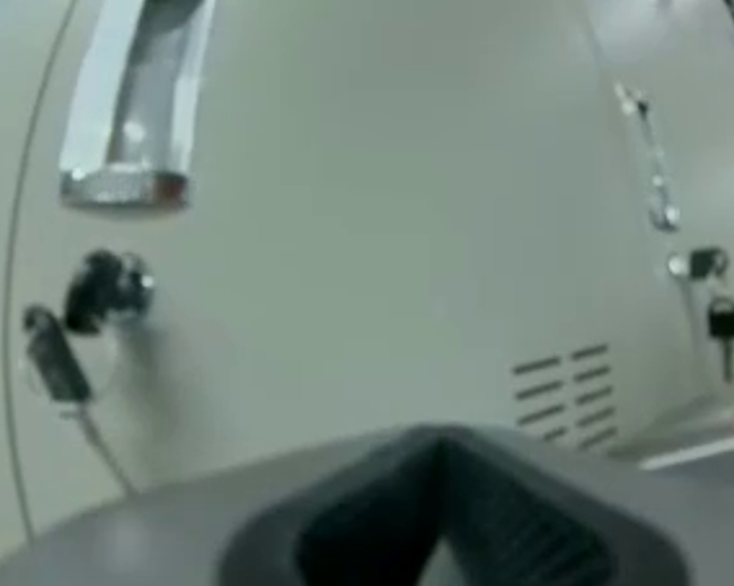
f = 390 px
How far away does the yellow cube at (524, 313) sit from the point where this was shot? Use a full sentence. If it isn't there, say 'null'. null
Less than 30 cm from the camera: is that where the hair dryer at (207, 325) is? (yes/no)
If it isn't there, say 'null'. null
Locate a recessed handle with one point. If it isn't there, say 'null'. (143, 78)
